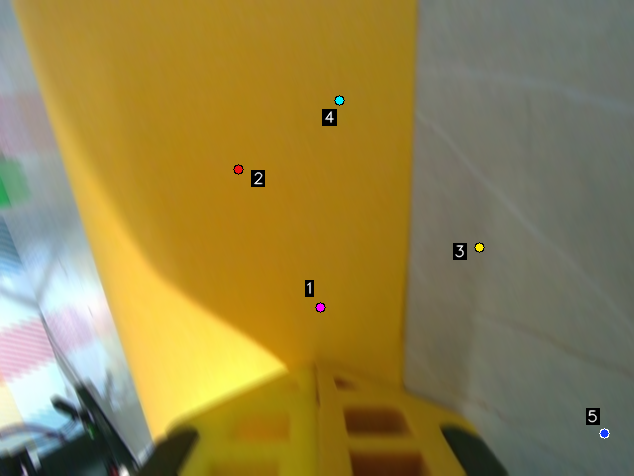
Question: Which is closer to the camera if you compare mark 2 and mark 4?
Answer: mark 4

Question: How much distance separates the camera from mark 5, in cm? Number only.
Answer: 5.0

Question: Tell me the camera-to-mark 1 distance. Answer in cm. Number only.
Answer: 8.2

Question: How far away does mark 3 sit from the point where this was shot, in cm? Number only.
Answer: 5.5

